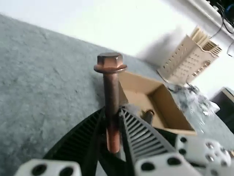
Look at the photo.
[INFO] the wall at (73, 22) depth (from camera): 0.424 m.
[INFO] the surface at (87, 128) range from camera: 0.106 m.
[INFO] nearer the camera, the surface at (225, 23) or the bolt at (110, 98): The bolt at (110, 98).
[INFO] sensor-to-surface at (192, 71) distance: 0.564 m.
[INFO] the wall at (73, 22) / the bolt at (110, 98) distance: 0.381 m.
[INFO] range the surface at (134, 97) to the surface at (87, 128): 0.288 m.
[INFO] sensor-to-surface at (134, 97) distance: 0.387 m.
